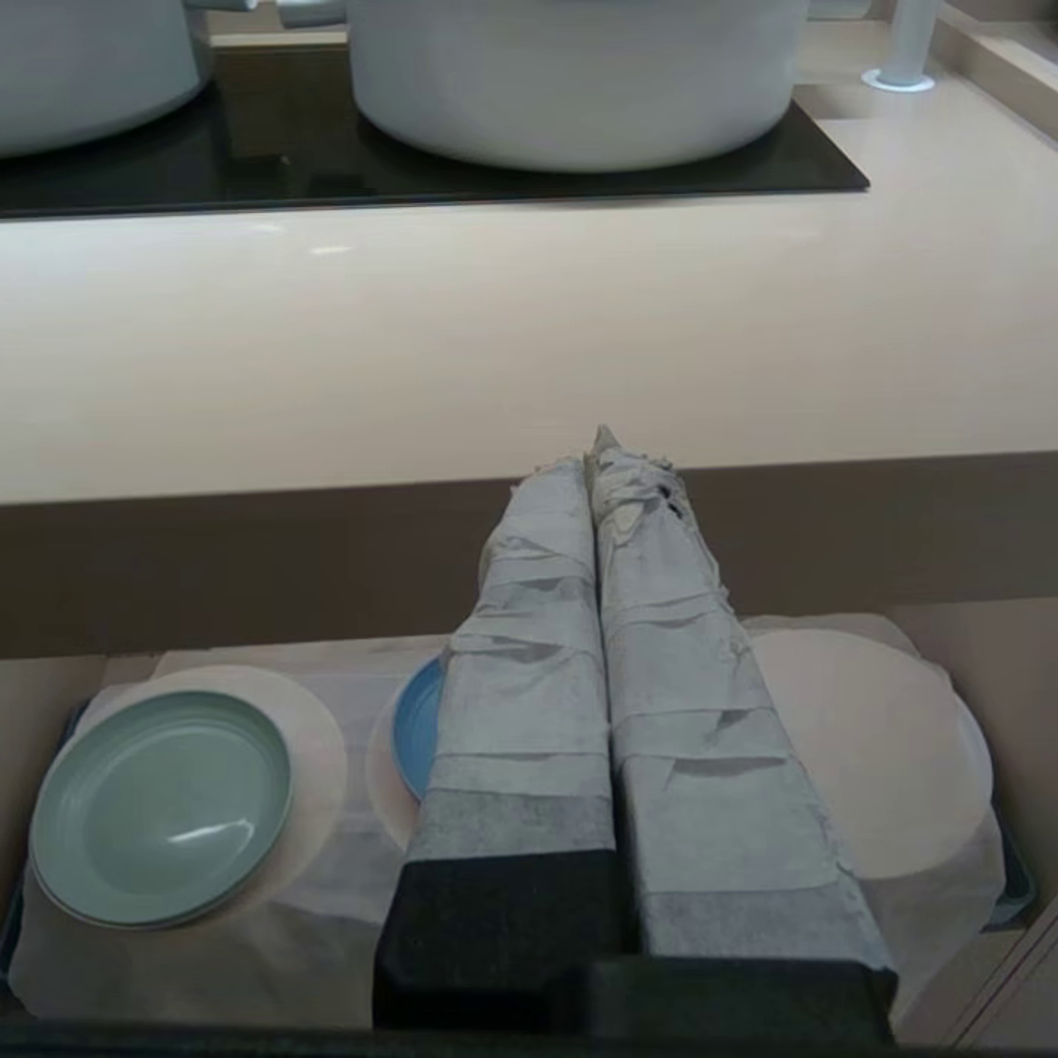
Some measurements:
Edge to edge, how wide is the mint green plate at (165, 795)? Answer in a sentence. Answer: From the image, the width of the mint green plate at (165, 795) is estimated at 7.4 inches.
